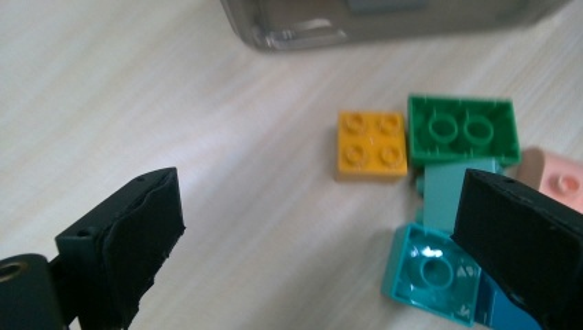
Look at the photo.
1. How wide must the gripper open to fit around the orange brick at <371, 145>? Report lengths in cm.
3.1
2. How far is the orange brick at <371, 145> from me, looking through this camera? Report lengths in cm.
14.1
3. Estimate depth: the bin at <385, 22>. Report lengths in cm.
18.4
